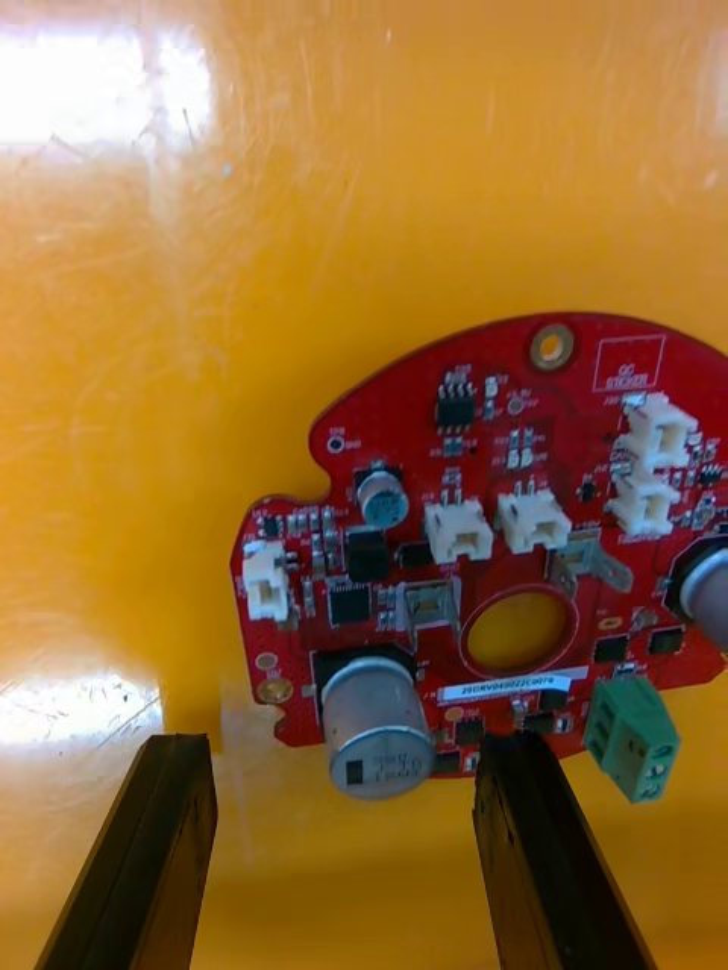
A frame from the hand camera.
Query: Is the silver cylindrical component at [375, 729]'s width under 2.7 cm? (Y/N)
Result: Y
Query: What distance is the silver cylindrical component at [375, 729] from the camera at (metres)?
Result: Depth: 0.086 m.
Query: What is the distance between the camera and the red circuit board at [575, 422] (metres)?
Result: It's about 0.085 m away.
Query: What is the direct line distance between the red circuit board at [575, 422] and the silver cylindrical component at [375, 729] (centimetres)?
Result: approx 5.3 cm
